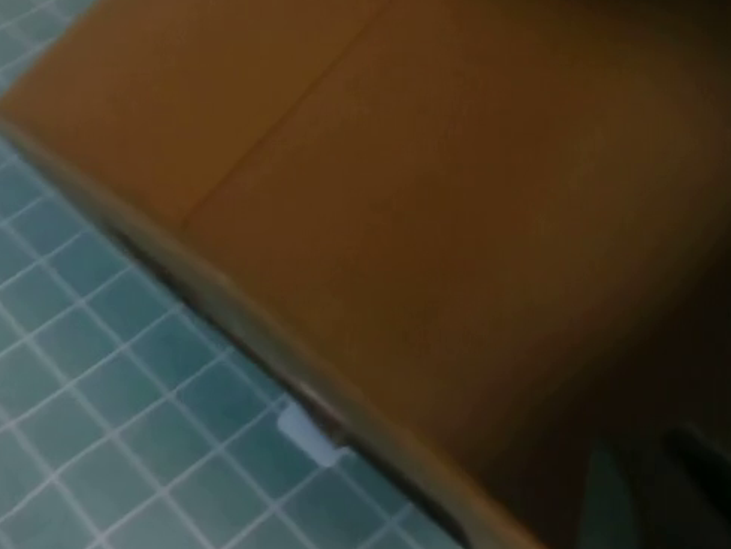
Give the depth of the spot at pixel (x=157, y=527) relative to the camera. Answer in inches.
The camera is 18.5 inches from the spot at pixel (x=157, y=527).

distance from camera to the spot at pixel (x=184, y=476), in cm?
Maybe 48.8 centimeters.

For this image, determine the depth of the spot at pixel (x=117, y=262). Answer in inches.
Roughly 23.0 inches.

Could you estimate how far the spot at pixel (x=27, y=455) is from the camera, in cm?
Around 49.8 centimeters.

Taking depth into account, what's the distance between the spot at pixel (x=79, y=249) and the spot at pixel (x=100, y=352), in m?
It's about 0.088 meters.

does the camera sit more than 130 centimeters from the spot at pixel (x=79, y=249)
no

